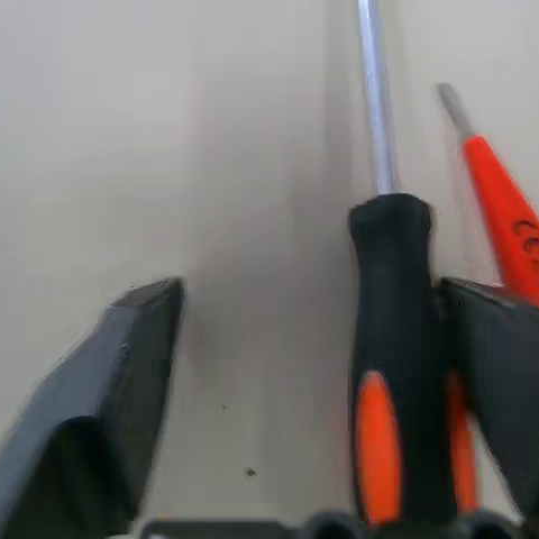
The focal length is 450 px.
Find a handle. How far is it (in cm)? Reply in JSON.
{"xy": [396, 359], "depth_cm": 8.7}
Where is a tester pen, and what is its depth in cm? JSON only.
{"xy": [529, 253], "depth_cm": 10.8}
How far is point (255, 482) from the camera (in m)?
0.094
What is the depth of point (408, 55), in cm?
12.3
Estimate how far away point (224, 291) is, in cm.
10.5
